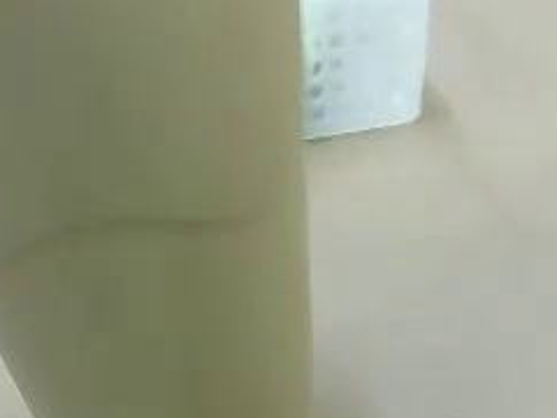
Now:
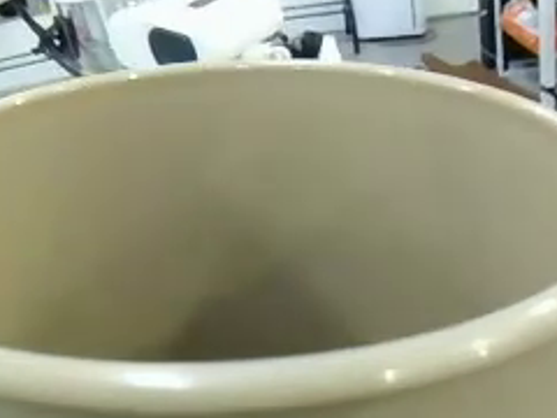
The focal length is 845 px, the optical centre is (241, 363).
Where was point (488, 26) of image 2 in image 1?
out of view
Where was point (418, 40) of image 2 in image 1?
out of view
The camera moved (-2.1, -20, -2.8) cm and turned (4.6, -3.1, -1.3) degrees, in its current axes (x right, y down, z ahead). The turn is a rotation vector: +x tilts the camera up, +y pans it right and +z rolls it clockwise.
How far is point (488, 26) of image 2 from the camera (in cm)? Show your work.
Match in image 1: out of view, so can't triangulate
Depth by eye ≈ 326.5 cm
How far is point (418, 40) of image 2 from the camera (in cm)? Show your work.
Match in image 1: out of view, so can't triangulate
Depth by eye ≈ 381.5 cm
